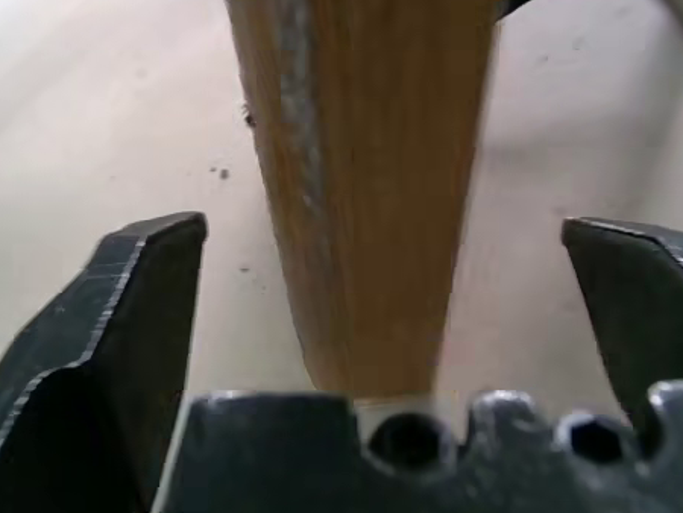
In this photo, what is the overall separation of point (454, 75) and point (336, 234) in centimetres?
2.8

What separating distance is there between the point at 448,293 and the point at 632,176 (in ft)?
0.20

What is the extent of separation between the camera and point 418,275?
9.4 cm

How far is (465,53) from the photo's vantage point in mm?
68

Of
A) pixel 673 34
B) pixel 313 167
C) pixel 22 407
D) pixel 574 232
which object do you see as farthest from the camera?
pixel 673 34

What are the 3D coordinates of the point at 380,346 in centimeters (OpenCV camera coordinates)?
(0.7, 1.6, 10.6)

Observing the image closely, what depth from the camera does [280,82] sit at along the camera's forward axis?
7.5 centimetres

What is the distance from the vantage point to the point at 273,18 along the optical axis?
70mm

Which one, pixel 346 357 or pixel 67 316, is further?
pixel 346 357

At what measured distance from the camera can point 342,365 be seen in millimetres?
110

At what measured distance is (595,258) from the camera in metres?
0.10

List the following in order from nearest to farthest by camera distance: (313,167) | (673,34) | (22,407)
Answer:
(22,407) → (313,167) → (673,34)

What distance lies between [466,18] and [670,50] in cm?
10.7

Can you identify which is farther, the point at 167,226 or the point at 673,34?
the point at 673,34

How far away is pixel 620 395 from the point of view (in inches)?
3.54

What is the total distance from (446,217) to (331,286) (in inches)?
0.83

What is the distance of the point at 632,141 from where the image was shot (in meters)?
0.14

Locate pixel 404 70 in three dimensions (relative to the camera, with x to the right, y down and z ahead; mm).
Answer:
(7, -21, 67)

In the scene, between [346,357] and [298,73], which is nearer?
[298,73]

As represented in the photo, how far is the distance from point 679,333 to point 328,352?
5.7 centimetres

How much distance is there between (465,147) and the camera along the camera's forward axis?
7.8 centimetres

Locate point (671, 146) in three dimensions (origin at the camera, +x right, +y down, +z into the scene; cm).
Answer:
(7.4, -2.5, 13.1)
